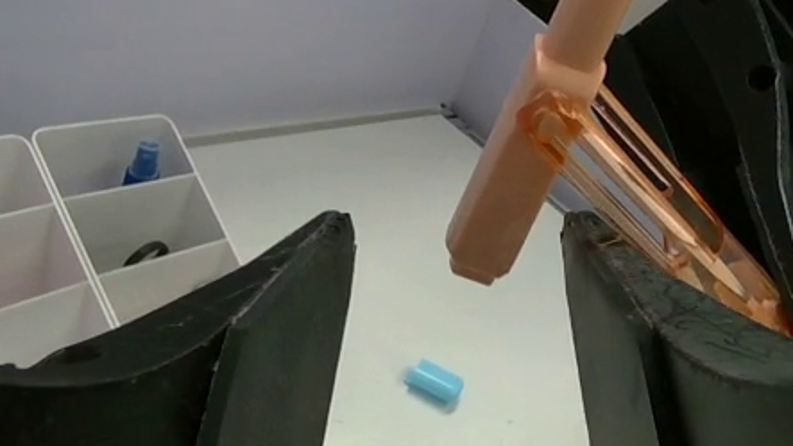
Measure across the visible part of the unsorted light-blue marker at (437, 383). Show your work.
Real span ≈ 4.5 cm
Opposite edges: (408, 369), (459, 394)
Span in the image = √((459 − 408)² + (394 − 369)²) = 57 px
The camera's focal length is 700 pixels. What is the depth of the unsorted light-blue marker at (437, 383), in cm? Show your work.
Distance from the camera = focal length × real span / span in the image = 700 × 4.5 / 57 = 55.3 cm
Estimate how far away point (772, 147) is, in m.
0.168
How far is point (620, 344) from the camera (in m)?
0.088
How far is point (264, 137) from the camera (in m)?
0.793
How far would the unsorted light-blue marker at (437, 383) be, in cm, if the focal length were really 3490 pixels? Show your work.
Distance from the camera = focal length × real span / span in the image = 3490 × 4.5 / 57 = 275.5 cm
